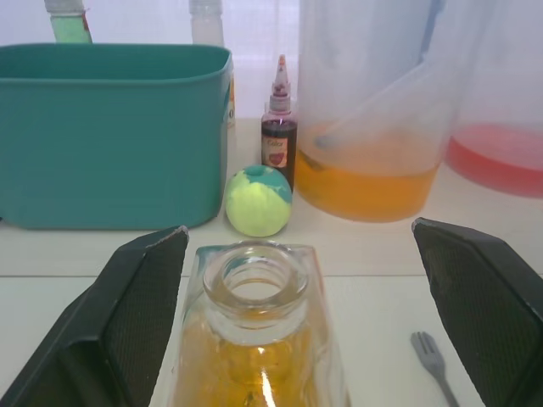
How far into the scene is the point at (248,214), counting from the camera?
30.6 centimeters
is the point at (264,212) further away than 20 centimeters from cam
yes
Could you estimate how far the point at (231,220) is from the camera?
31.6 centimeters
